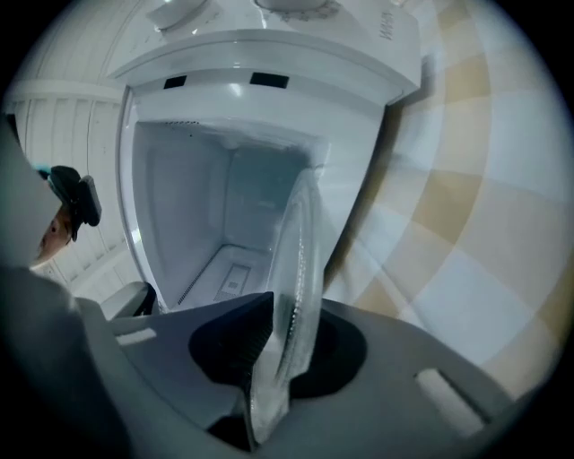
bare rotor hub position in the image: Not in this picture
cavity floor pixel: [229, 270]
